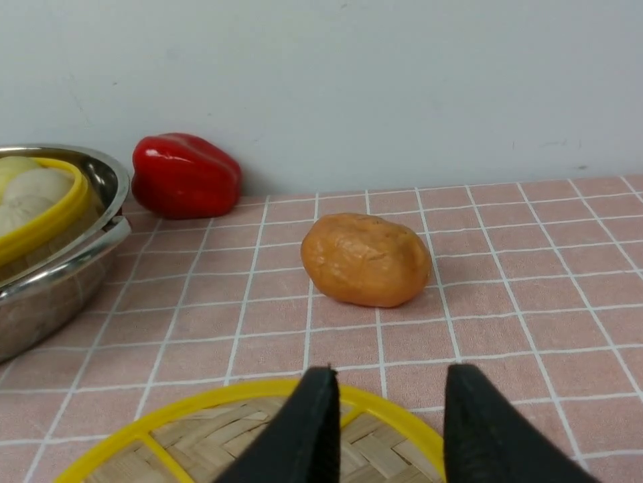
- est. distance the point at (125,178) to the point at (527,181) (millimeters): 334
- distance from camera to the point at (527,181) (millimeters): 533
- closer to camera (the point at (0,89) vs the point at (568,284)): point at (568,284)
- Distance (the point at (566,250), the point at (542,40)) (millimeters): 168
- camera-to-point at (301,323) distance (millimeters): 386
- the point at (542,40) depth estimate (millimeters): 466
- the point at (566,250) z distance from camera (millimeters): 425
